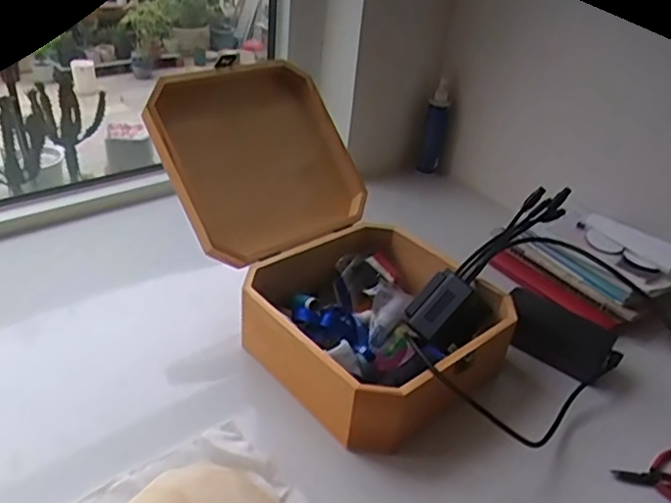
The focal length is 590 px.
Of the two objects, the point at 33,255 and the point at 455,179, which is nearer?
the point at 33,255

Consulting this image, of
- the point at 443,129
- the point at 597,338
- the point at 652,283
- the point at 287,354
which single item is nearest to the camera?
the point at 287,354

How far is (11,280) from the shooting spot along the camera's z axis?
857 millimetres

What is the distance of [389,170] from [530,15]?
551 mm

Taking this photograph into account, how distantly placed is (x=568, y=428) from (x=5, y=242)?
0.769 meters

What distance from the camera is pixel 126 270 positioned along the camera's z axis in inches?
34.68

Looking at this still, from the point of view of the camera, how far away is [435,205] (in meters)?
1.224

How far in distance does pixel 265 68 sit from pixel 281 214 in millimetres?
195

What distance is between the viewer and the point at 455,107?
1058mm

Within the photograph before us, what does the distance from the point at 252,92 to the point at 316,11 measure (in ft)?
1.024

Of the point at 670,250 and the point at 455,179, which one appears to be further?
the point at 455,179

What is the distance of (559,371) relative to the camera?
702mm

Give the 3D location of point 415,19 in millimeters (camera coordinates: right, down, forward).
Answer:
(137, -400, 1012)

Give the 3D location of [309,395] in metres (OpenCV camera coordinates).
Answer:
(-0.026, 0.145, 0.592)

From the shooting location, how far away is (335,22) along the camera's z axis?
969 mm

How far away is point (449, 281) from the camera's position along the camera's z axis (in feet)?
2.114

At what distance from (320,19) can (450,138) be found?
31.5 cm

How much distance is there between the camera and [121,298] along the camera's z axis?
0.904 meters

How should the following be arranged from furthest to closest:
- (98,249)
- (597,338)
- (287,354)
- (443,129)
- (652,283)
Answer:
(443,129)
(98,249)
(652,283)
(597,338)
(287,354)

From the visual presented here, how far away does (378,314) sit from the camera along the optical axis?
0.701 meters

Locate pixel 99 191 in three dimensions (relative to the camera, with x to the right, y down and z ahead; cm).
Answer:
(-32.9, -8.4, 81.9)

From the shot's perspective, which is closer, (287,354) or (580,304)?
(287,354)

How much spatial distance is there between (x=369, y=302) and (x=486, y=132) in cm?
41.9
